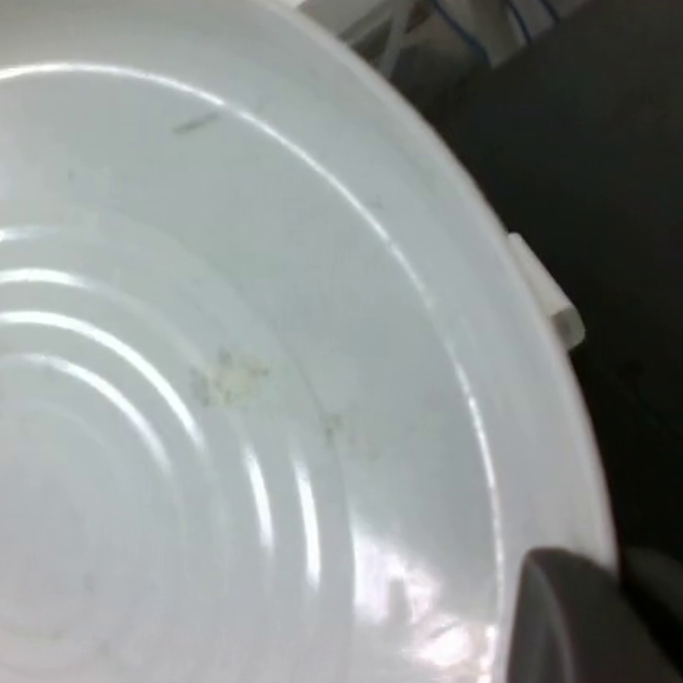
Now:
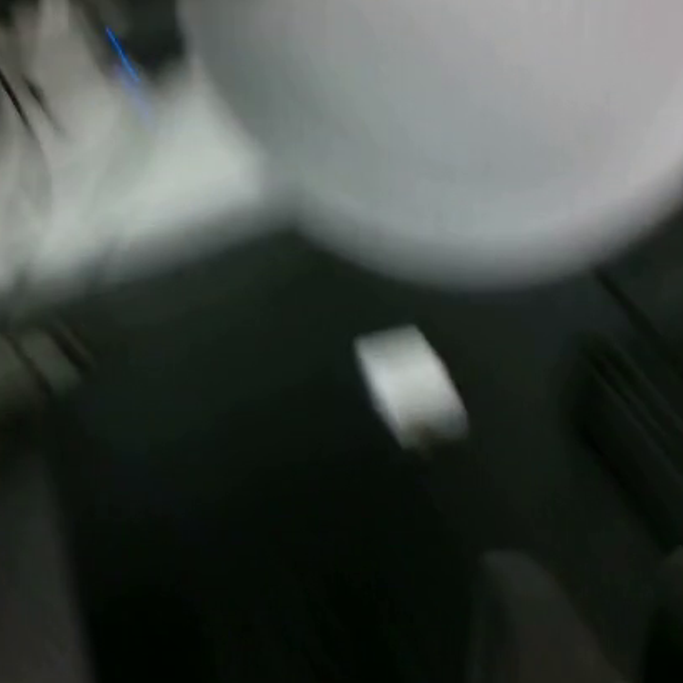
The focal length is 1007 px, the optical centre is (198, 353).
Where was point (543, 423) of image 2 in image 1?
out of view
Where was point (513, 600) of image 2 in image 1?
on the gripper
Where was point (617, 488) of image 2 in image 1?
out of view
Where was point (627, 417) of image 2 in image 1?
out of view
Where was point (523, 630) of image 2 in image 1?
on the gripper
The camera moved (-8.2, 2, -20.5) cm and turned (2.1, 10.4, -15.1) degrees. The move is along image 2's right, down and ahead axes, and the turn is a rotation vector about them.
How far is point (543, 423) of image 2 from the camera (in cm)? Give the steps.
Same point in image 1: out of view, so can't triangulate
Estimated depth ≈ 67.4 cm
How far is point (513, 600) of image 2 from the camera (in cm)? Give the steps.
Same point in image 1: it moves with the camera, so can't triangulate
Estimated depth ≈ 10.2 cm
